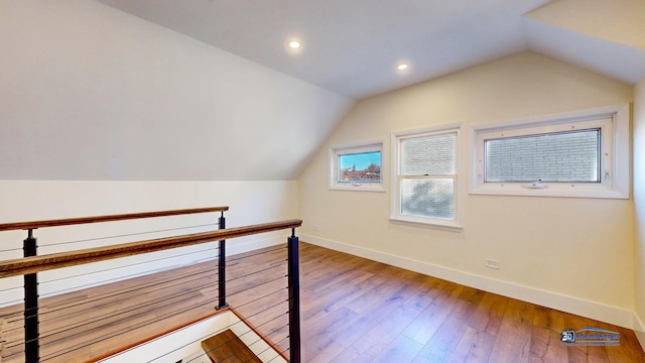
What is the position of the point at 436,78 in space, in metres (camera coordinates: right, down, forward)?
(1.42, -1.28, 3.03)

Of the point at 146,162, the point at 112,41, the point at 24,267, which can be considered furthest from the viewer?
the point at 146,162

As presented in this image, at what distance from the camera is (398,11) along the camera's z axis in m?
1.86

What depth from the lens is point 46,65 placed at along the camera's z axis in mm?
1857

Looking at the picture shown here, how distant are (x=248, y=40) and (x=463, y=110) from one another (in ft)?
8.02

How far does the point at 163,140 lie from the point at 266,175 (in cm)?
177

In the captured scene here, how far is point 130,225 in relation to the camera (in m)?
3.04

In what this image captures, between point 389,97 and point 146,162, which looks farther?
point 389,97

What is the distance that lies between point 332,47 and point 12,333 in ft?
12.0

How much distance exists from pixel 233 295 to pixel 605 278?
343 cm

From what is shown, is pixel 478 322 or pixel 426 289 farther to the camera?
pixel 426 289

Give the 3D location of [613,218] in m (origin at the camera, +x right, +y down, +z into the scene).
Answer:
(2.47, 0.31, 2.07)

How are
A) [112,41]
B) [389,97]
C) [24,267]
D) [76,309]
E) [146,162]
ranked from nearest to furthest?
[24,267]
[112,41]
[76,309]
[146,162]
[389,97]

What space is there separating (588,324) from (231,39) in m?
3.98

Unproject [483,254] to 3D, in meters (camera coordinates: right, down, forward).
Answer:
(1.78, 0.81, 2.70)

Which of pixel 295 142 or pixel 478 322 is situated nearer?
pixel 478 322

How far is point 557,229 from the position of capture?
229cm

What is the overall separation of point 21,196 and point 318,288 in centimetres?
319

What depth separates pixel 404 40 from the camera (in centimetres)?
224

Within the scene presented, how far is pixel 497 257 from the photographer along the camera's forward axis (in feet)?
8.57

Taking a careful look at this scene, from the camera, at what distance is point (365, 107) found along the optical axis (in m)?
3.81

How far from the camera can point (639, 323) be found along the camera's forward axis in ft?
6.10

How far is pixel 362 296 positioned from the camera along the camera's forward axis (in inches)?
102
